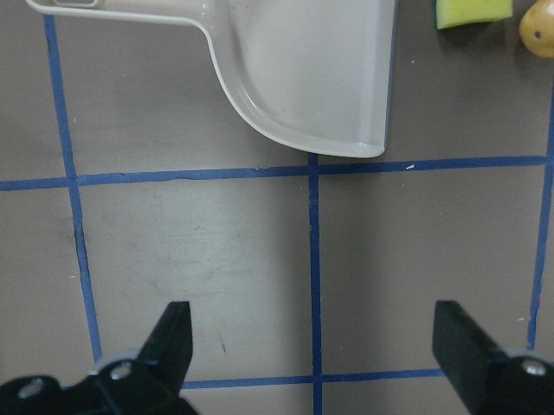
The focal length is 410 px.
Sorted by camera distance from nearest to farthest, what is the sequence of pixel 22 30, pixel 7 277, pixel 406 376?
pixel 22 30
pixel 7 277
pixel 406 376

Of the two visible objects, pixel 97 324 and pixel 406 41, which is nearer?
pixel 406 41

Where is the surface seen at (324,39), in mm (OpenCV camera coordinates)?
(38, -157, 380)

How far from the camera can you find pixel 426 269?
1.422 feet

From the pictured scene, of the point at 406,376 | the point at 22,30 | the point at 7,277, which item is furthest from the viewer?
the point at 406,376

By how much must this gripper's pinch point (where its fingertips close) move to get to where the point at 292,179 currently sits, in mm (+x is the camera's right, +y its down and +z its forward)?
(-3, -66, 250)

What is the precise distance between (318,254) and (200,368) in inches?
7.31

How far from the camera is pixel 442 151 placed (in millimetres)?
408

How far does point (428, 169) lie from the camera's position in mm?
412

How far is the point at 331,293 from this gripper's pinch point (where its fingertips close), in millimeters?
285

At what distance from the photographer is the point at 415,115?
40.0 cm

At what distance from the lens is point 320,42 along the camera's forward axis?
38.0cm

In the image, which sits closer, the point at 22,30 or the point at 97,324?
the point at 22,30

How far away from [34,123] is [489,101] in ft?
1.46

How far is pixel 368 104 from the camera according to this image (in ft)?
1.28

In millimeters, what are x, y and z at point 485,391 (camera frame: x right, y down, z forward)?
(40, 37, 80)

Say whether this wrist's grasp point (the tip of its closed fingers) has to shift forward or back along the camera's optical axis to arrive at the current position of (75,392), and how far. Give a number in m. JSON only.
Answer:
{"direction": "back", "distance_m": 0.062}

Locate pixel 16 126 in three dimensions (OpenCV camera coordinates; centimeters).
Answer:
(-26.0, -7.7, 39.1)

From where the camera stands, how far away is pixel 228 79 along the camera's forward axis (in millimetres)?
377

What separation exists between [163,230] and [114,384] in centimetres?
33.7

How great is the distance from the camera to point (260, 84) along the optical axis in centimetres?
38.6

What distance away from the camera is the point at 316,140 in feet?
1.27

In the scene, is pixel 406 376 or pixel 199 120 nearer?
pixel 199 120

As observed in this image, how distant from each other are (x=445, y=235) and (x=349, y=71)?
0.646ft

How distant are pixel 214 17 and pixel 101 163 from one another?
0.18 m

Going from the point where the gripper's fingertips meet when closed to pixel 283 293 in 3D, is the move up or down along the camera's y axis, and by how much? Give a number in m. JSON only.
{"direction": "down", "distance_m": 0.055}

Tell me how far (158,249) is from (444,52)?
34.5 centimetres
